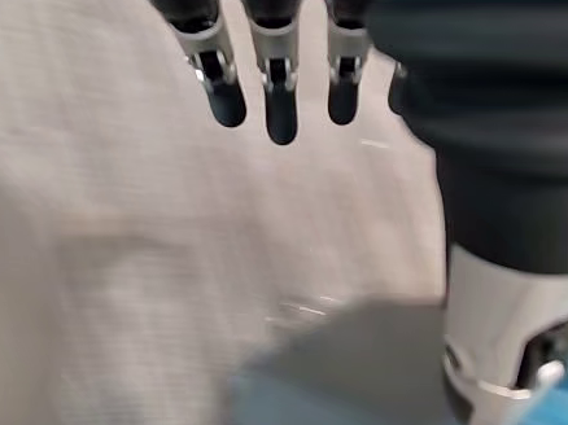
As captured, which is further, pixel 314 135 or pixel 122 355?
pixel 314 135

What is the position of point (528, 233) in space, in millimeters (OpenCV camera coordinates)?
(62, 5, 93)

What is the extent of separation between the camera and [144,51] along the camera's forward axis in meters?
0.546

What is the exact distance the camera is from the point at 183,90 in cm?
56.3

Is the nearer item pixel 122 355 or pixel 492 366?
pixel 492 366

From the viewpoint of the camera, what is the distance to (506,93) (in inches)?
1.97

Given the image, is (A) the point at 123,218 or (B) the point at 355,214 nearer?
(A) the point at 123,218

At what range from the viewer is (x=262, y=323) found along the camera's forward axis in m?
0.559

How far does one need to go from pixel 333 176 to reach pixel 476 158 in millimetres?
616

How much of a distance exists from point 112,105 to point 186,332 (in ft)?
0.990

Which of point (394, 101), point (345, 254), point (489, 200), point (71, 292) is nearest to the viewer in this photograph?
point (394, 101)

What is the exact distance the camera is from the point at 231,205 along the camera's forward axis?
1.861 ft

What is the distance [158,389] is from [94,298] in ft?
0.431

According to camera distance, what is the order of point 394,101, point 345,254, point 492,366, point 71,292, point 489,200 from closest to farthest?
point 394,101 < point 489,200 < point 492,366 < point 71,292 < point 345,254

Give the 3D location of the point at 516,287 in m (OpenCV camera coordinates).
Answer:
(0.067, 0.021, 0.107)

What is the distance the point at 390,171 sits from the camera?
741mm

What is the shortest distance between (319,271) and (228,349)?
0.179m

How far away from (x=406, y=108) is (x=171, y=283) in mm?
489

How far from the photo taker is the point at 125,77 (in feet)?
1.730

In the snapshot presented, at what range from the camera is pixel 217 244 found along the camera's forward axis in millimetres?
548

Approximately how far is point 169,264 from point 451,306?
0.433 m

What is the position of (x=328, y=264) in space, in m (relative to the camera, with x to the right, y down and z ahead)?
(0.074, 0.084, 0.630)

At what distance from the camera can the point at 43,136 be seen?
47.2 cm
